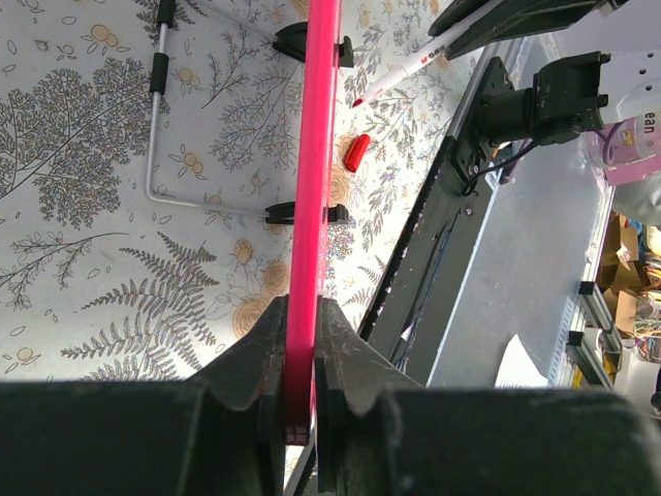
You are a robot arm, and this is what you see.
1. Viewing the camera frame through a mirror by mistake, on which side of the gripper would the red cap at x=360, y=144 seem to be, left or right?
left
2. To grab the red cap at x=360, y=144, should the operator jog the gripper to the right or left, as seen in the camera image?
right
